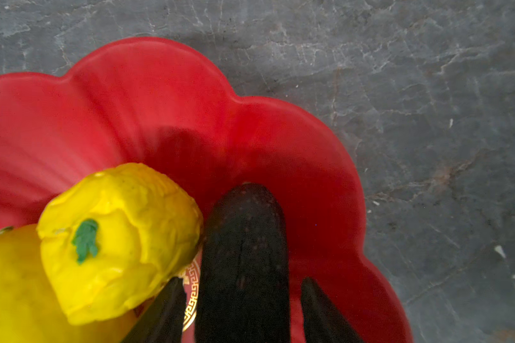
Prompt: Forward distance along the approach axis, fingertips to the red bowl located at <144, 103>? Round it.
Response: 0.06 metres

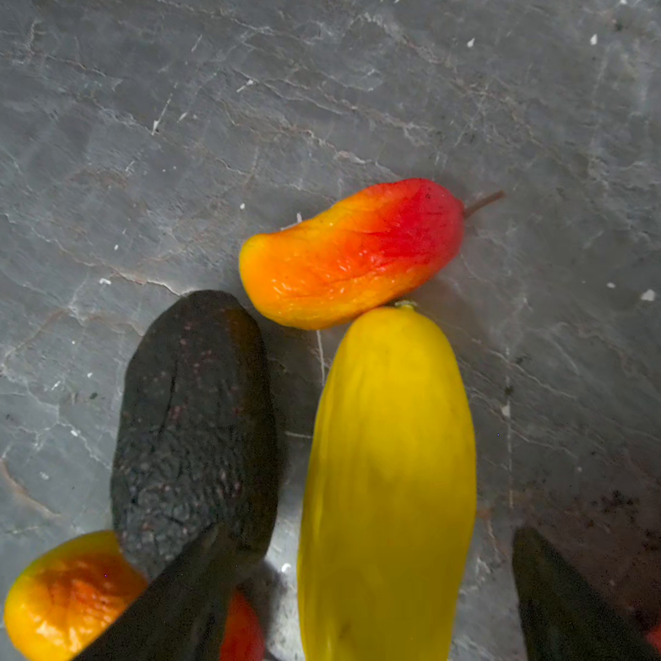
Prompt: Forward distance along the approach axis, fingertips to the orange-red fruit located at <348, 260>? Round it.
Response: 0.06 metres

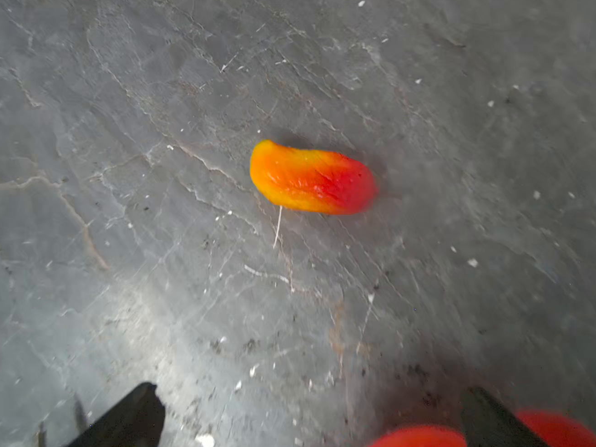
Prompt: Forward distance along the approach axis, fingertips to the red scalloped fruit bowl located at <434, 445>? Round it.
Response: 0.04 metres

